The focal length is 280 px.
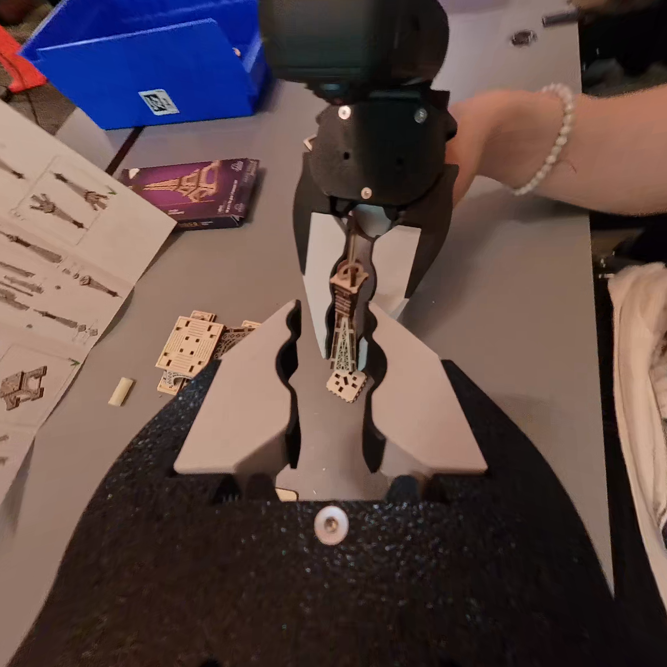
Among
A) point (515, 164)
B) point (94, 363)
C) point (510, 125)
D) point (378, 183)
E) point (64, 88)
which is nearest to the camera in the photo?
point (378, 183)

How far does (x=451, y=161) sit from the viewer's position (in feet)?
0.544

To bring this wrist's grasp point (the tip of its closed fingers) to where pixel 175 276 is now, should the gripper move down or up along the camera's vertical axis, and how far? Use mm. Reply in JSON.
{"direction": "up", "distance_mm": 47}

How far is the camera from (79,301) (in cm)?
27.7

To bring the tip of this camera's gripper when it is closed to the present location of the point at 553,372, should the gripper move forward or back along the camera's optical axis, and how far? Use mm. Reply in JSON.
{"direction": "forward", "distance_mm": 53}

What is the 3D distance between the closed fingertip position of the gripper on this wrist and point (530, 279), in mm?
187

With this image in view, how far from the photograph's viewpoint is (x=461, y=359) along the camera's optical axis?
220 millimetres

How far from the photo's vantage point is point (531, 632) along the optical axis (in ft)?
0.128

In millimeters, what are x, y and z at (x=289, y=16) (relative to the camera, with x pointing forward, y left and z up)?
(75, 12, 85)

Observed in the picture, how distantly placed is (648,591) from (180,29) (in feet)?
2.077

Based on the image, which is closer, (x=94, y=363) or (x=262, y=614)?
(x=262, y=614)

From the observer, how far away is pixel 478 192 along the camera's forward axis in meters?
0.275

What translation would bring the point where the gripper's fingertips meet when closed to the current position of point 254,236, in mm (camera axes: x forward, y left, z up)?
(151, 85, 91)

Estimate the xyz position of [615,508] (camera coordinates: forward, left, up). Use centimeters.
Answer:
(19.2, -19.4, -12.0)

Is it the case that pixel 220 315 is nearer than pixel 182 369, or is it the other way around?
pixel 182 369

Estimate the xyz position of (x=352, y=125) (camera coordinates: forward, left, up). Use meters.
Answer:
(0.149, -0.010, 0.111)

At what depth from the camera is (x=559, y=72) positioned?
12.49 inches

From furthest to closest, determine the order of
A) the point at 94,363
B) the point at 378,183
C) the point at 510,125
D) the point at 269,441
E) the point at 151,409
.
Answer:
the point at 94,363 > the point at 151,409 > the point at 510,125 > the point at 378,183 > the point at 269,441

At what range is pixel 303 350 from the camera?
0.245 m

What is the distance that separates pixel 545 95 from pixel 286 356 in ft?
0.769

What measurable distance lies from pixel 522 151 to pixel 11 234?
420mm

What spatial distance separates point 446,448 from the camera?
0.221 feet

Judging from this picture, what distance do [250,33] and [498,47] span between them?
14.87 inches

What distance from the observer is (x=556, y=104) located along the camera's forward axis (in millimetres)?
178

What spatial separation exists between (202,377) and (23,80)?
3.628 metres

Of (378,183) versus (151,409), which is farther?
(151,409)

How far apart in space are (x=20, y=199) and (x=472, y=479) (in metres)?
0.399
